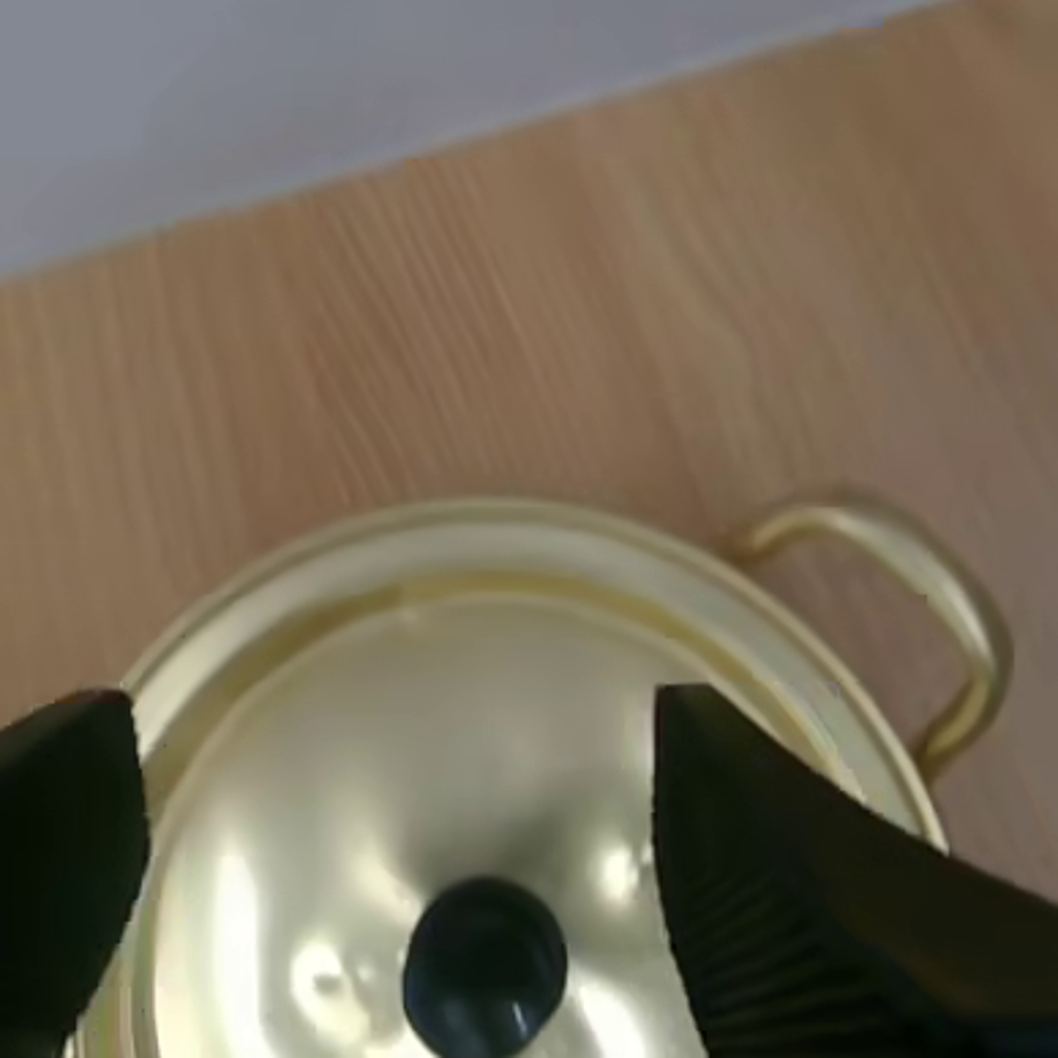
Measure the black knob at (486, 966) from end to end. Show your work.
Physical size ≈ 2.8 cm
Endpoints: (417, 1036), (546, 907)
Apparent size = √((546 - 417)² + (1036 - 907)²) = 182 px
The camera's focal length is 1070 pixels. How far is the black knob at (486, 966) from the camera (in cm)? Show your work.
Distance = focal length · physical size / apparent size = 1070 · 2.8 / 182 = 16.5 cm
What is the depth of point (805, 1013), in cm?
7.8
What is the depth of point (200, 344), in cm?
29.9
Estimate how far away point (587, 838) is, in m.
0.188
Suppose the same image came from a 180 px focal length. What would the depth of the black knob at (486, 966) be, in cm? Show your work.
Distance = focal length · physical size / apparent size = 180 · 2.8 / 182 = 2.8 cm
